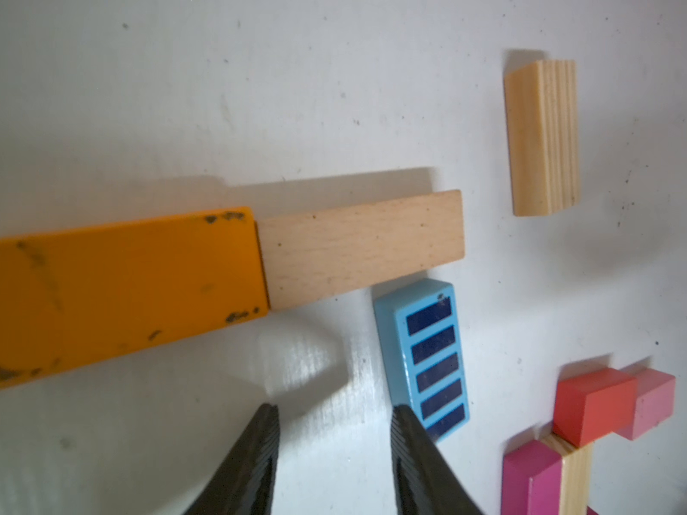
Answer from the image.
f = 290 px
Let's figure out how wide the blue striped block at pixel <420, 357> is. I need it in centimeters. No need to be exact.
3 centimeters, roughly.
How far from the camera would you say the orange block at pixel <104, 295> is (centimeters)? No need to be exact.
Around 6 centimeters.
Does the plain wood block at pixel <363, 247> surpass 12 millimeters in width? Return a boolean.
True
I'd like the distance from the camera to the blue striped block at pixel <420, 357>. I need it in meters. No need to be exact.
About 0.11 meters.
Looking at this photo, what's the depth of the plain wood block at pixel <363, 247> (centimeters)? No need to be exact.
It's 9 centimeters away.
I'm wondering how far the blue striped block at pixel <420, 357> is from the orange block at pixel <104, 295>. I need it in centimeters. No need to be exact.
Best guess: 10 centimeters.
